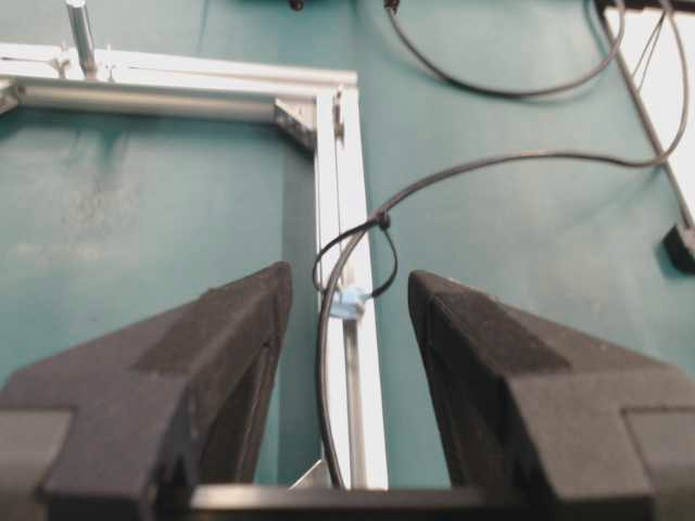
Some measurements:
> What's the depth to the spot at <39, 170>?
46.3 centimetres
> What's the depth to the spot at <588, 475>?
6.3 centimetres
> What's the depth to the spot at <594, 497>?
6.1 centimetres
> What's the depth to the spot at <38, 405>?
7.3 centimetres
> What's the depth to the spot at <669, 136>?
56.7 centimetres
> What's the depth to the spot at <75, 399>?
7.4 centimetres
